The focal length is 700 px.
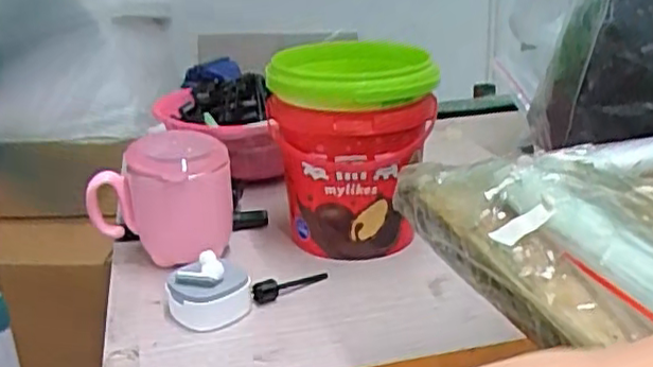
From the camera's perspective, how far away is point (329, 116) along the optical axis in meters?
0.502

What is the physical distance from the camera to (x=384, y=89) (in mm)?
505

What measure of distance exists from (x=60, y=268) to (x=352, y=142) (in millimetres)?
1090

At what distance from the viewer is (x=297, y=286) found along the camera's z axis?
0.523 meters

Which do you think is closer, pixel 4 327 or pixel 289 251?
pixel 289 251

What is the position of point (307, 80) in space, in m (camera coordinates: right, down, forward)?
(-0.014, -0.077, 0.516)

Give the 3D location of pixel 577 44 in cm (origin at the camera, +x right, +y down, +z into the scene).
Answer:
(15.6, -8.7, 43.4)

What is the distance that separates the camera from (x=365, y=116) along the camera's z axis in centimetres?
50.2

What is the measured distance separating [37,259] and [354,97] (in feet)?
3.833

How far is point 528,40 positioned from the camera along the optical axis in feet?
2.428

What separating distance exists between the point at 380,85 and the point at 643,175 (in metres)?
0.221

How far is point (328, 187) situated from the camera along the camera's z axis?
53.5cm

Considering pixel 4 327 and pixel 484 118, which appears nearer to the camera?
pixel 484 118

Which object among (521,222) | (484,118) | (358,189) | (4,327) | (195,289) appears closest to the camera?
(521,222)

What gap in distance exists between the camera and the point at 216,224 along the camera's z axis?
22.91 inches

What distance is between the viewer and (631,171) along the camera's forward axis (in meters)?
0.322

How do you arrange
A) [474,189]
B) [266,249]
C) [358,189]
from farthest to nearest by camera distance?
[266,249] → [358,189] → [474,189]

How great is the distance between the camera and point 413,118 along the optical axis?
0.529m

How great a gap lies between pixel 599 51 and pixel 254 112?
360mm

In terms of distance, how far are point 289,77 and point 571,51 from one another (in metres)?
0.207

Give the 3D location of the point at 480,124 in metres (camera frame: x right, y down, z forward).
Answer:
(0.200, -0.076, 0.904)

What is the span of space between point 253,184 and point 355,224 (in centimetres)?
19.2

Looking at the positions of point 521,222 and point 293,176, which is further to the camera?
point 293,176
